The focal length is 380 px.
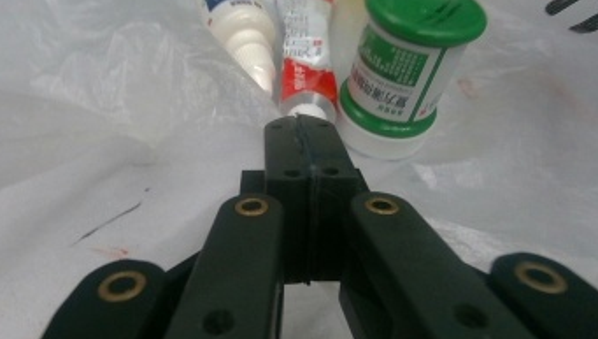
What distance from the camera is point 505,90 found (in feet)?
0.644

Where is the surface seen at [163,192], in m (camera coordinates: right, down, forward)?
(-0.049, 0.008, 0.136)

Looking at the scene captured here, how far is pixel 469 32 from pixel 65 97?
6.22 inches

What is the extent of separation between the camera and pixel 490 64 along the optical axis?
210 mm

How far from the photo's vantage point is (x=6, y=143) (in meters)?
0.136

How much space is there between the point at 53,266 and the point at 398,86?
5.07 inches

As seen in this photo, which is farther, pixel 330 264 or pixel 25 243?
pixel 25 243

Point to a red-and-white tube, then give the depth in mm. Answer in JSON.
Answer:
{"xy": [307, 46], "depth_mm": 178}

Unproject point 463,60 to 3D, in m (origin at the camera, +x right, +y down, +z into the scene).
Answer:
(0.087, -0.058, 0.208)

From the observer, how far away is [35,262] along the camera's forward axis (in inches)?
4.44

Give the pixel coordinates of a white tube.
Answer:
(237, 16)

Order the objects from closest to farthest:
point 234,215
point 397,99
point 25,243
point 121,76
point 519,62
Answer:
point 234,215 → point 25,243 → point 397,99 → point 121,76 → point 519,62

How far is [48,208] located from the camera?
4.87 inches

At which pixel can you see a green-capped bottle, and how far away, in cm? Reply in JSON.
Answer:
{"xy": [404, 69], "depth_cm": 13.3}

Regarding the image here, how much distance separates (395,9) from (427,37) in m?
0.015

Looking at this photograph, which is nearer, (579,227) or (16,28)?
(579,227)

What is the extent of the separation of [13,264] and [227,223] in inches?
3.47

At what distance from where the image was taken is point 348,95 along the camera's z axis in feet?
0.513

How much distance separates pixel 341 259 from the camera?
0.089 meters

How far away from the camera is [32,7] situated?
6.99 inches
